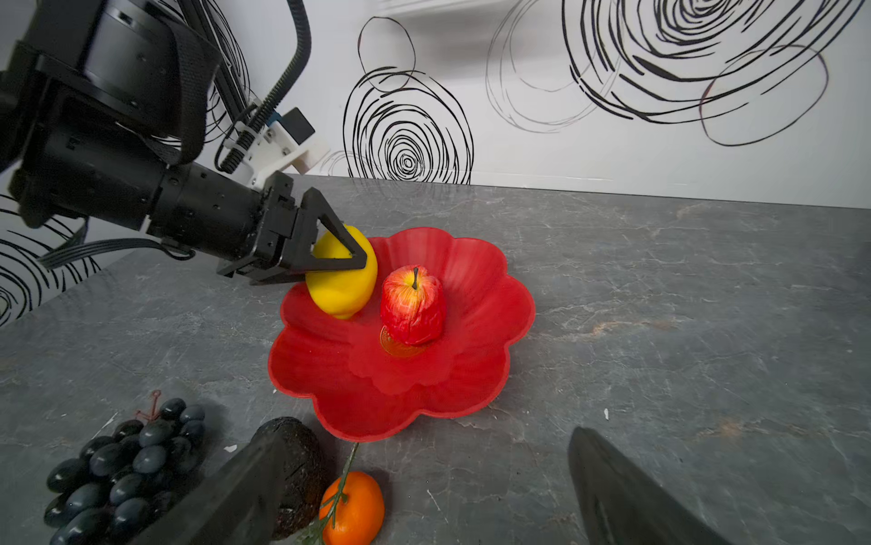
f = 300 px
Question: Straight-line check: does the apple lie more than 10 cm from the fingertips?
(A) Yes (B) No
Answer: A

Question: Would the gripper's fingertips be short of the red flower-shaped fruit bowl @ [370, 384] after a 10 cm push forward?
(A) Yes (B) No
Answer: A

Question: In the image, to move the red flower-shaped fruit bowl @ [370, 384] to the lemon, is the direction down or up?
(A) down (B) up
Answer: B

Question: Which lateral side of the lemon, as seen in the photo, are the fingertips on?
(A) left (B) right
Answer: B

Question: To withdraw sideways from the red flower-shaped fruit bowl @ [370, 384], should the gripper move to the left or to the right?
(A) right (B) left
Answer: A

